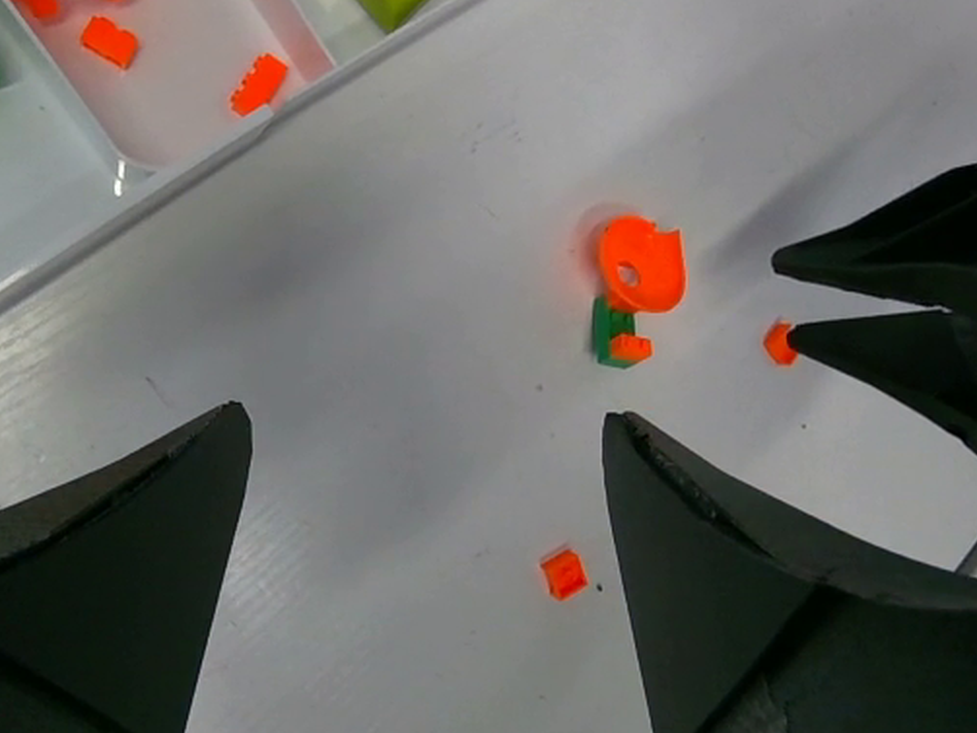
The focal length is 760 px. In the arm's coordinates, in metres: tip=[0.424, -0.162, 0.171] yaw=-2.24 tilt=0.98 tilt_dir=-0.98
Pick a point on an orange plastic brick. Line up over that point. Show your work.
Orange plastic brick: at (103, 37)
Going straight down, the gripper lands at: (275, 388)
Error right in the image ≈ -0.064 m
Error up in the image ≈ 0.121 m
Image right, in the arm's axes = (cos(yaw), sin(yaw)) = (cos(-2.24), sin(-2.24)) = (-0.620, -0.784)
Image up, in the arm's axes = (-sin(yaw), cos(yaw)) = (0.784, -0.620)
Move = error right × image right + error up × image up = -0.064 × (-0.620, -0.784) + 0.121 × (0.784, -0.620) = (0.135, -0.025) m
Target = tip + move = (0.424, -0.162) + (0.135, -0.025) = (0.559, -0.187) m
Distance to move = √(0.135² + (-0.025)²) = 0.137 m
Lined up before moving (within 0.02 m)? 0.137 ≥ 0.02, so no
